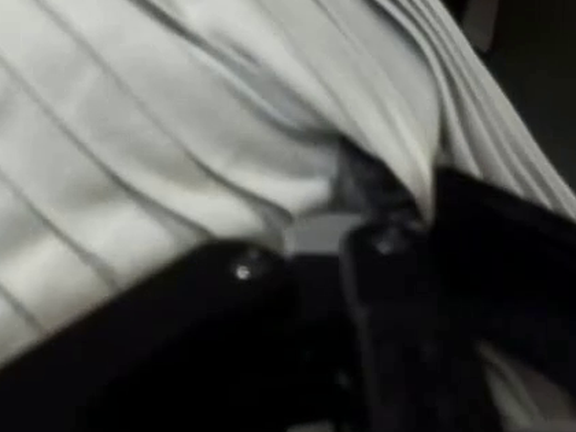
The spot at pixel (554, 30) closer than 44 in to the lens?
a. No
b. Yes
a

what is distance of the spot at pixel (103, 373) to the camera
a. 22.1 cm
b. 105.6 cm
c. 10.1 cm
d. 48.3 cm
c

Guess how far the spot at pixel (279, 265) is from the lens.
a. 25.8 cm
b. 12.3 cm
b

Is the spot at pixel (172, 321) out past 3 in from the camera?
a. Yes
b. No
a

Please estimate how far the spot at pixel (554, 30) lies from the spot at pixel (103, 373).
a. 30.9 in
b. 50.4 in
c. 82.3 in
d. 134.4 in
c

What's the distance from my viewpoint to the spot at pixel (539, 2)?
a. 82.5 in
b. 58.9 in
a

